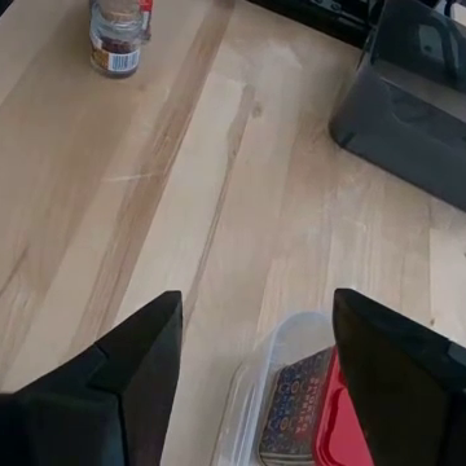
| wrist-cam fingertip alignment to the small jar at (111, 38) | left by 4 inches, then up by 3 inches |
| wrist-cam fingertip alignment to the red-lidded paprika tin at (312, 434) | right by 1 inch, then down by 4 inches |
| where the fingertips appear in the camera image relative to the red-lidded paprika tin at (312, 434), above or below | above |
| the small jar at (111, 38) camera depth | 13 inches |
